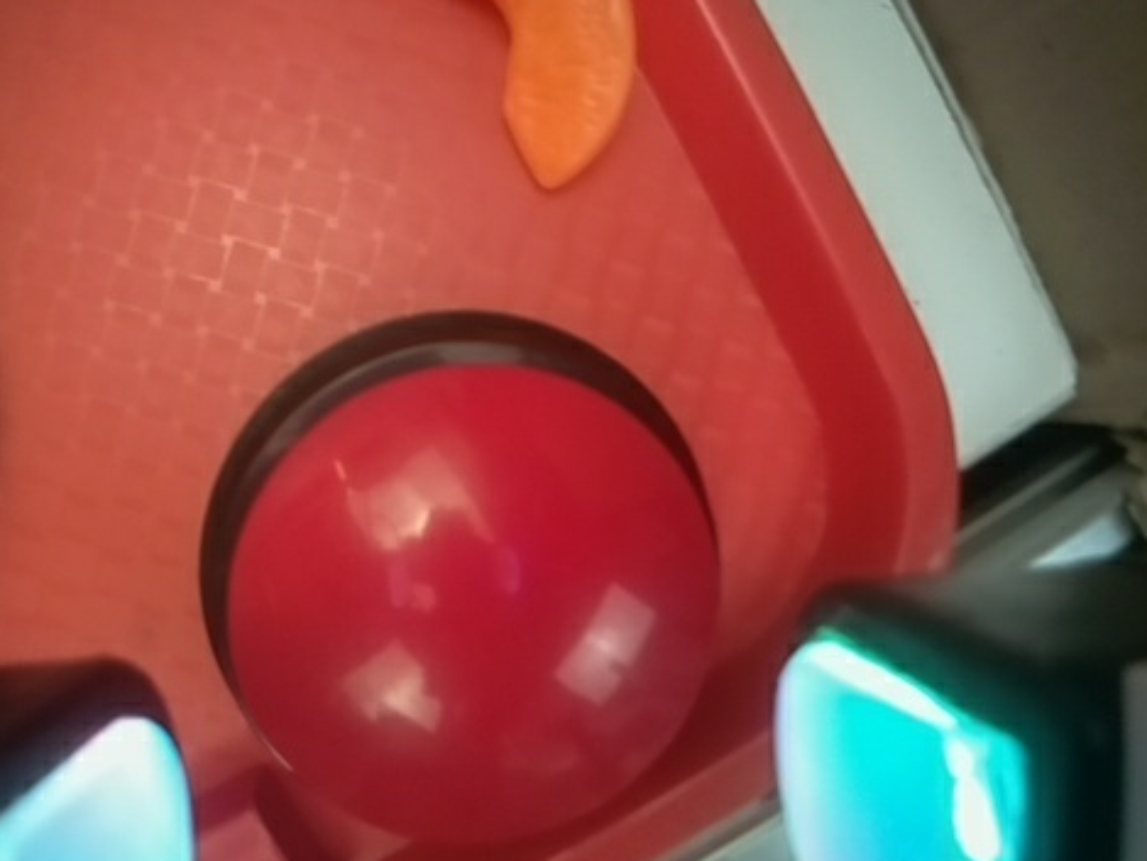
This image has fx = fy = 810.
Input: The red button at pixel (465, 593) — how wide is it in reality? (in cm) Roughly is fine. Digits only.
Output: 7
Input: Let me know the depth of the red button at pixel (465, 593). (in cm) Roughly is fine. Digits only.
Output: 11
